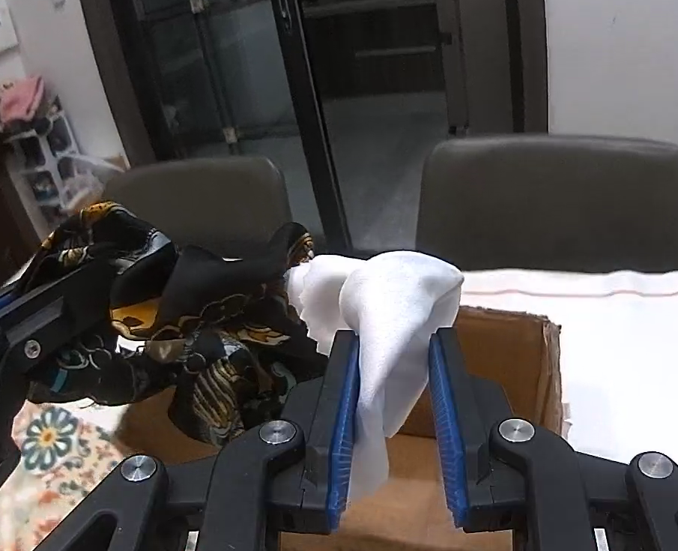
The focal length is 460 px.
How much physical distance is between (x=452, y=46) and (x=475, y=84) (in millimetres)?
144

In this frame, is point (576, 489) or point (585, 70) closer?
point (576, 489)

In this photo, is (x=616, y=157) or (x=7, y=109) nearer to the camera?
(x=616, y=157)

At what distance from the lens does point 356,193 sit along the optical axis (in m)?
2.245

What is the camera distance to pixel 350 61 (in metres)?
3.070

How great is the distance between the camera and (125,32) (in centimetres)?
144.7

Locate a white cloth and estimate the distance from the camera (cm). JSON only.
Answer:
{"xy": [387, 327], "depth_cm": 10.7}

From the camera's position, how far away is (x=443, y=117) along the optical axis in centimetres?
282.0

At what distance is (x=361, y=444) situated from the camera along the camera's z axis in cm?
10.9

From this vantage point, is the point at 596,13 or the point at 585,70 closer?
the point at 596,13

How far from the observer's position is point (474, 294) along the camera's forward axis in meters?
0.482

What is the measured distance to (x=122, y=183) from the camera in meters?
0.701

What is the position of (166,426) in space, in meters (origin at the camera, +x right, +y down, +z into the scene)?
(-0.110, 0.097, 0.267)

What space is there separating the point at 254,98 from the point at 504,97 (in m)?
0.850

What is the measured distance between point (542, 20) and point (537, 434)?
1.195m

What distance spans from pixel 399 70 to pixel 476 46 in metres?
1.893

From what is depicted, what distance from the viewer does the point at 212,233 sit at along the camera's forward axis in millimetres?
672

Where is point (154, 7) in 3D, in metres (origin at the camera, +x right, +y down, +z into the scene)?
(-0.700, -0.931, 1.372)
